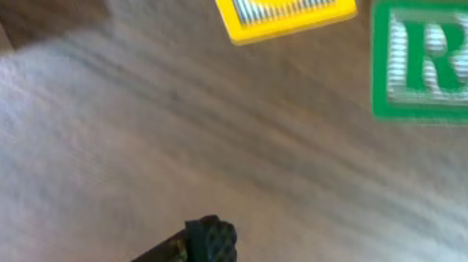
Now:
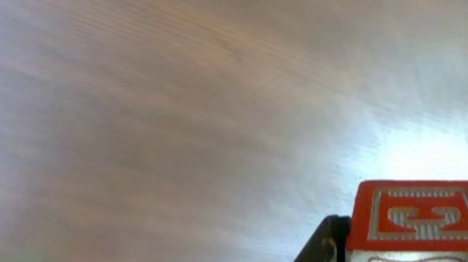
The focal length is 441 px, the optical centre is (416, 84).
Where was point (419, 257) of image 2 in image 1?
moved
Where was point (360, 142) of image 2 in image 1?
out of view
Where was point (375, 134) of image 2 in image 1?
out of view
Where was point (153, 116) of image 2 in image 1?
out of view
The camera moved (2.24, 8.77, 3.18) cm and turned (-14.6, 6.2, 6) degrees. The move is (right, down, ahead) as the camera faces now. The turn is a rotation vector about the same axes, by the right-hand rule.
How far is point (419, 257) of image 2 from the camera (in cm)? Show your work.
Same point in image 1: it moved, so can't triangulate
Depth ≈ 7.5 cm
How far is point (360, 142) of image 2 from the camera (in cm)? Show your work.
Same point in image 1: out of view, so can't triangulate
Depth ≈ 20.1 cm
